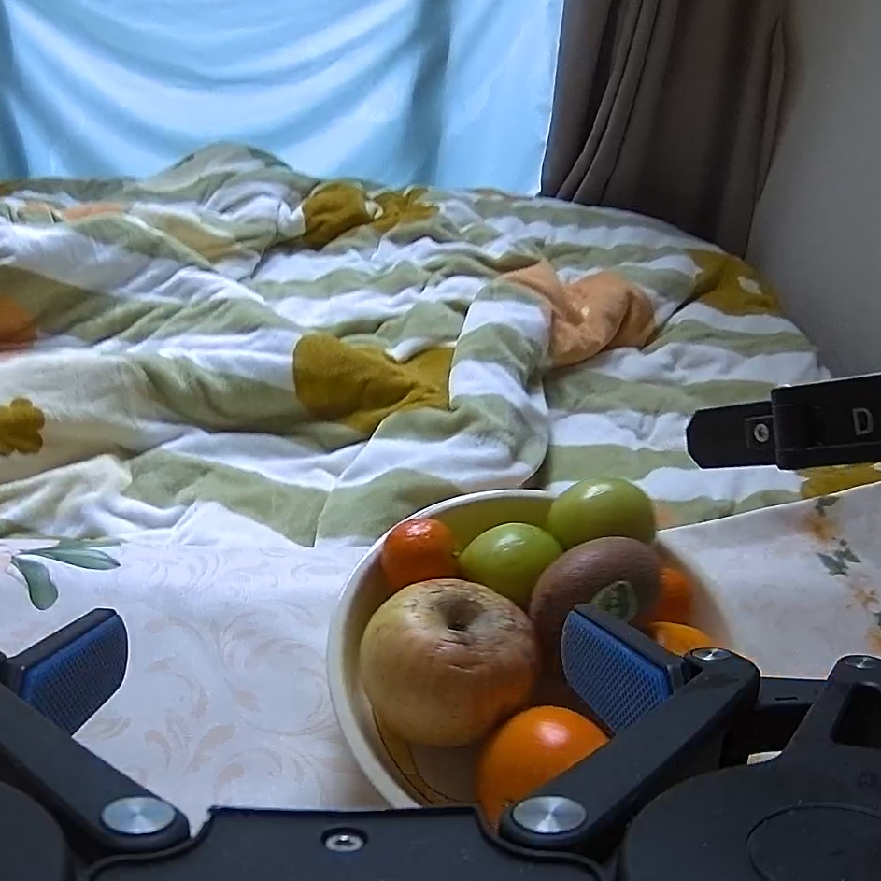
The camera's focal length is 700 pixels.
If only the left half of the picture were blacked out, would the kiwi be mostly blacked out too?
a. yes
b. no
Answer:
b. no
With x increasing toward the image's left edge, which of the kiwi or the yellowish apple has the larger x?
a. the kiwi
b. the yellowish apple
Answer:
b. the yellowish apple
